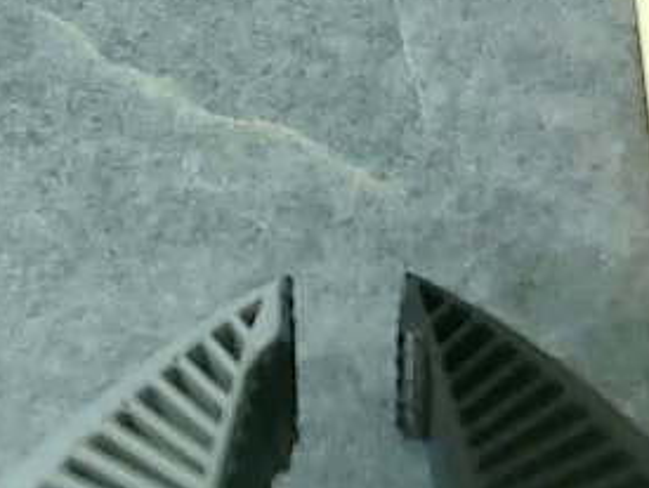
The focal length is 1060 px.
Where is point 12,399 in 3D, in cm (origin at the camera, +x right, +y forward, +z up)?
(-4.3, 15.4, -2.1)

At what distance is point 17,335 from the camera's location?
15.5 centimetres

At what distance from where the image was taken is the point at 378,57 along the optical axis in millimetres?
158

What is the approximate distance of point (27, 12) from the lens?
0.539ft

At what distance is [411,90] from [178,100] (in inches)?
1.38

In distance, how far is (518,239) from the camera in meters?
0.151

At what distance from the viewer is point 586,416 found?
0.104 meters

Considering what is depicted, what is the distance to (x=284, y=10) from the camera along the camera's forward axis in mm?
161

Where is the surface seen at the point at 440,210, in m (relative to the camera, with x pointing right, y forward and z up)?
(0.017, 0.153, 0.005)

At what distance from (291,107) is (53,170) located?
0.036m

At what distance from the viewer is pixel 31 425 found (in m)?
0.153

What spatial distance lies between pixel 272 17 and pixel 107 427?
0.078m

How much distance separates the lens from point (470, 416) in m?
0.107

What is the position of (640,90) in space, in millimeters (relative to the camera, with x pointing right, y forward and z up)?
(47, 153, 22)

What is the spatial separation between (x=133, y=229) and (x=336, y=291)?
0.101ft

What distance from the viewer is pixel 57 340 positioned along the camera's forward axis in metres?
0.155
